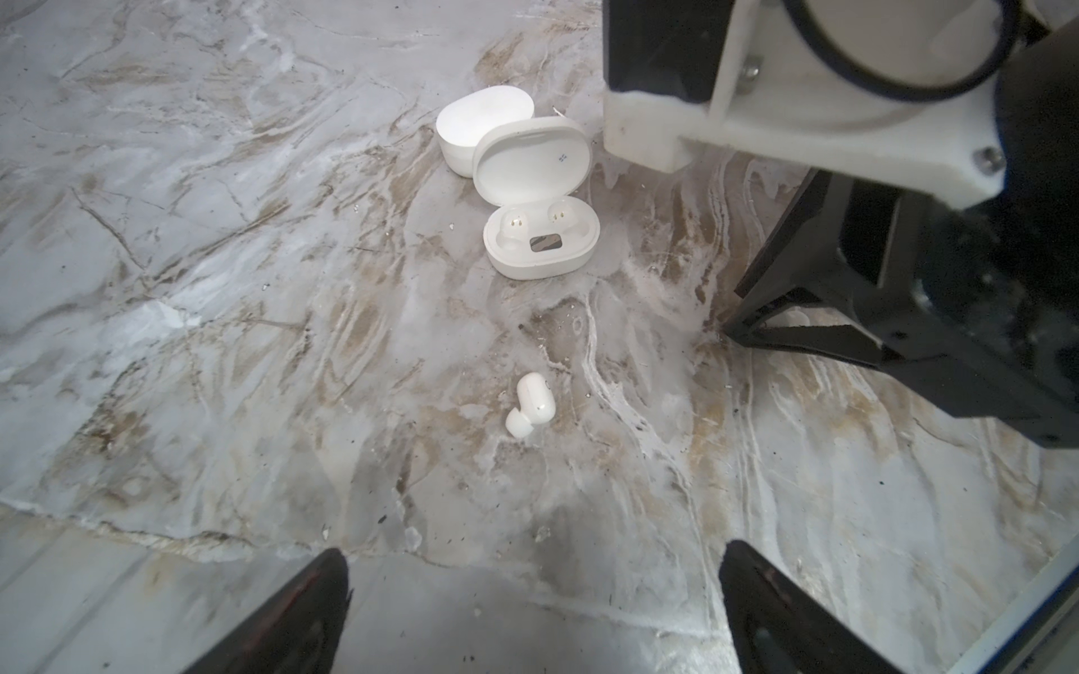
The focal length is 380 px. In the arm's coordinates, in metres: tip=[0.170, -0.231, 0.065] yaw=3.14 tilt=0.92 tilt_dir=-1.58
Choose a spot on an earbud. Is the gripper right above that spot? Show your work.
Earbud: pixel (534, 413)
Spot straight below the gripper: (527, 566)
Gap right in the image: about 0.003 m
Gap up in the image: about 0.054 m
Image right, in the arm's axes = (cos(yaw), sin(yaw)) = (cos(3.14), sin(3.14)) = (-1.000, 0.002)
Image up, in the arm's axes = (-sin(yaw), cos(yaw)) = (-0.002, -1.000)
Move = gap right * image right + gap up * image up = 0.003 * (-1.000, 0.002) + 0.054 * (-0.002, -1.000) = (-0.003, -0.054) m
Target = tip + move = (0.170, -0.231) + (-0.003, -0.054) = (0.167, -0.285) m
Distance to move = sqrt((-0.003)^2 + (-0.054)^2) = 0.054 m
Lined up (within 0.02 m)? 0.054 >= 0.02, so no
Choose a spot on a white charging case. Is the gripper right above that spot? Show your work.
White charging case: pixel (534, 155)
Spot straight below the gripper: (527, 566)
Gap right in the image: about 0.004 m
Gap up in the image: about 0.169 m
Image right, in the arm's axes = (cos(yaw), sin(yaw)) = (cos(3.14), sin(3.14)) = (-1.000, 0.002)
Image up, in the arm's axes = (-sin(yaw), cos(yaw)) = (-0.002, -1.000)
Move = gap right * image right + gap up * image up = 0.004 * (-1.000, 0.002) + 0.169 * (-0.002, -1.000) = (-0.004, -0.169) m
Target = tip + move = (0.170, -0.231) + (-0.004, -0.169) = (0.166, -0.400) m
Distance to move = sqrt((-0.004)^2 + (-0.169)^2) = 0.169 m
Lined up (within 0.02 m)? 0.169 >= 0.02, so no
